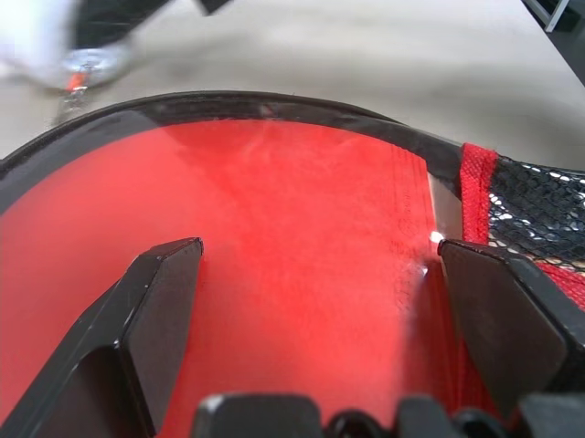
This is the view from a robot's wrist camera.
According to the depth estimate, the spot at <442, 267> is 0.106 m from the camera.
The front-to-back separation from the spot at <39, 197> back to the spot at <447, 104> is 0.083 m.
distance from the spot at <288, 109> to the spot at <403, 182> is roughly 0.062 m
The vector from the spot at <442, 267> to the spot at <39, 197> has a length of 0.129 m.
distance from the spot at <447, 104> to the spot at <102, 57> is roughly 0.186 m
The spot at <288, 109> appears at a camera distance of 0.158 m.
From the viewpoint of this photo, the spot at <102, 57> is 0.184 m away.
